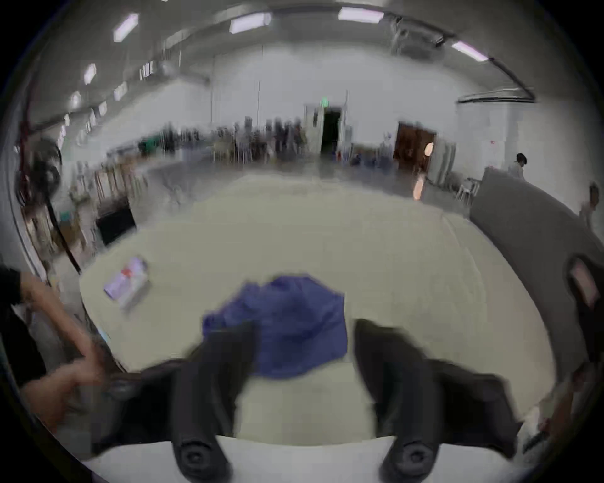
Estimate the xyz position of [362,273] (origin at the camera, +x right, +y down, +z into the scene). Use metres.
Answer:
(0.174, 0.089, 0.495)

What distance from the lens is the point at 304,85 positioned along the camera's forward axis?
509.9 centimetres

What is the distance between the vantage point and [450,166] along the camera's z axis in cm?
445.0

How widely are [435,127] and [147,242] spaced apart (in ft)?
27.378

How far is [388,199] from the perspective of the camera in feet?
3.644

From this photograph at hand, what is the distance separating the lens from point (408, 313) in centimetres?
37.9

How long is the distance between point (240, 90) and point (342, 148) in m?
5.091

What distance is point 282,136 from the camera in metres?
4.119

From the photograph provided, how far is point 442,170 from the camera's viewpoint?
4.682 meters

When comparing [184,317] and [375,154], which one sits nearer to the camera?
[184,317]

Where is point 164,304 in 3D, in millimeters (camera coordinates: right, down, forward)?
(-333, 150, 333)

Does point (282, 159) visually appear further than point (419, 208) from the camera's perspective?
Yes

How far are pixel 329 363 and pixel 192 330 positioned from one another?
283 mm

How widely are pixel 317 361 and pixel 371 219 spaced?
2.244 feet

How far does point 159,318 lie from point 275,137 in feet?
15.810

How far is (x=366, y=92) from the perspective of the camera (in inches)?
188.64

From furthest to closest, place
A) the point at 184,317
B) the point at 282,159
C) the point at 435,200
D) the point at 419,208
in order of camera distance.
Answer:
the point at 282,159 → the point at 435,200 → the point at 419,208 → the point at 184,317

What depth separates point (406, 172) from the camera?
6.097 metres

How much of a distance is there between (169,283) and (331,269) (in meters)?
0.454

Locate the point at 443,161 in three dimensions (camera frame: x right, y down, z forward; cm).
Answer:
(487.2, -278.2, 451.8)

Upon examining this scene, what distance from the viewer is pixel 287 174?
3549mm

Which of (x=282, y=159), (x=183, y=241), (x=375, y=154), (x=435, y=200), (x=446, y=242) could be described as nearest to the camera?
(x=183, y=241)

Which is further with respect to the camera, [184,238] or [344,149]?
[344,149]
